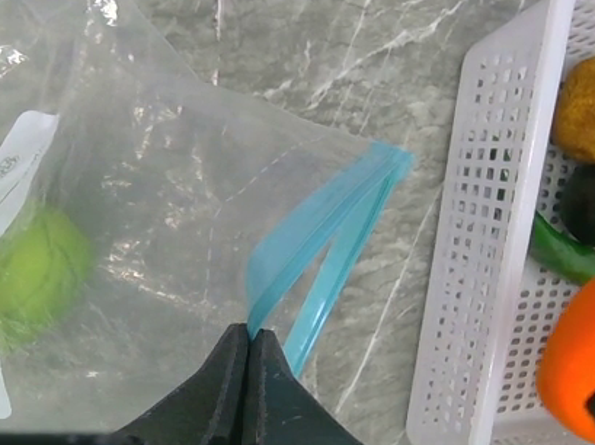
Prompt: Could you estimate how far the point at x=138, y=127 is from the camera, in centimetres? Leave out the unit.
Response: 29.5

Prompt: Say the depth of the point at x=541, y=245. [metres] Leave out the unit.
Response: 0.395

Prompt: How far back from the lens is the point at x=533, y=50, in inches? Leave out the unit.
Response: 11.4

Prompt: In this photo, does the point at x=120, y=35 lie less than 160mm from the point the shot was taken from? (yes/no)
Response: No

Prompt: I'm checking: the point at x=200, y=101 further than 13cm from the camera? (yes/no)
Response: Yes

